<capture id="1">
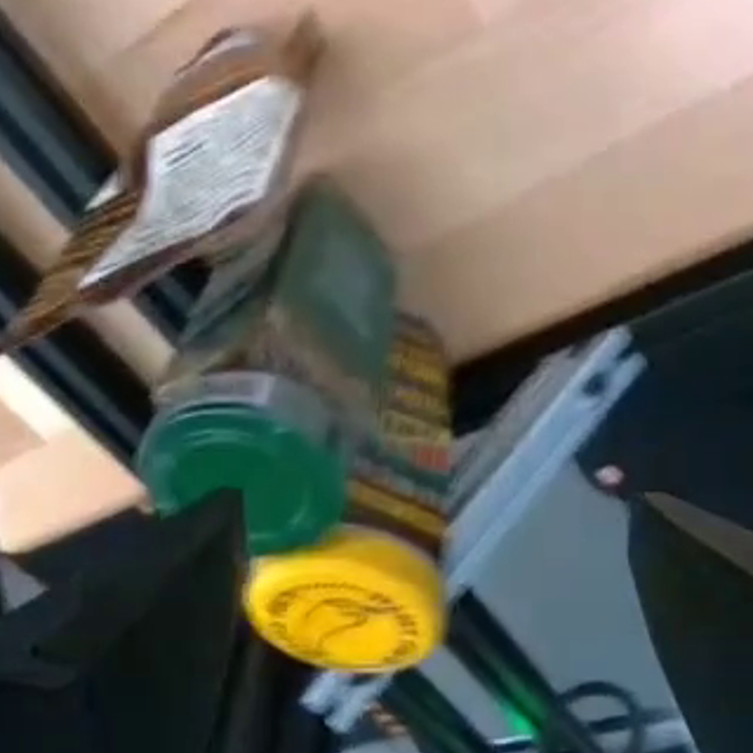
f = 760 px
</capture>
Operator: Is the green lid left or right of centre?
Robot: left
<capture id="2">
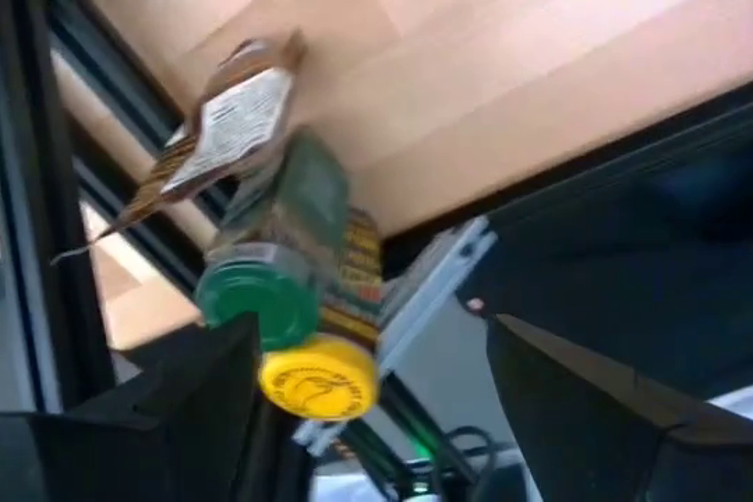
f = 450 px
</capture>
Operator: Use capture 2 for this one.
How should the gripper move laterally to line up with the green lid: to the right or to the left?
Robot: left
